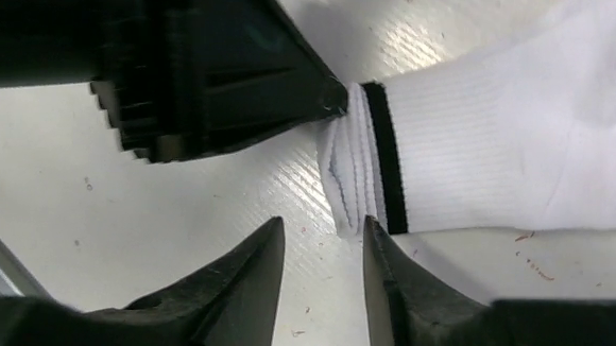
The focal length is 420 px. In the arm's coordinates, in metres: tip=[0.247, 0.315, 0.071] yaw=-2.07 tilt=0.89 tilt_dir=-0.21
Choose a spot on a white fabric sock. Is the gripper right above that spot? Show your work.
White fabric sock: pixel (536, 132)
Spot straight below the gripper: (367, 212)
Error right in the image ~ 0.075 m
Error up in the image ~ 0.038 m
Image right, in the arm's axes = (cos(yaw), sin(yaw)) = (cos(-2.07), sin(-2.07)) = (-0.479, -0.878)
Image up, in the arm's axes = (-sin(yaw), cos(yaw)) = (0.878, -0.479)
Move = error right * image right + error up * image up = 0.075 * (-0.479, -0.878) + 0.038 * (0.878, -0.479) = (-0.003, -0.084) m
Target = tip + move = (0.247, 0.315) + (-0.003, -0.084) = (0.244, 0.231) m
Length of the move = sqrt((-0.003)**2 + (-0.084)**2) = 0.084 m
Lined up (within 0.02 m)? 0.084 >= 0.02, so no
